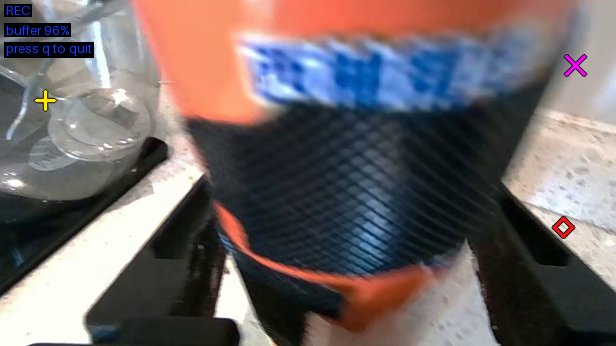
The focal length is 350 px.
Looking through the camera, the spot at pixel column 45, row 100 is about 16.2 centimetres away.
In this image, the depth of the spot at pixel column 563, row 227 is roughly 15.0 centimetres.
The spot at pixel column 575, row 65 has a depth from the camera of 14.9 centimetres.
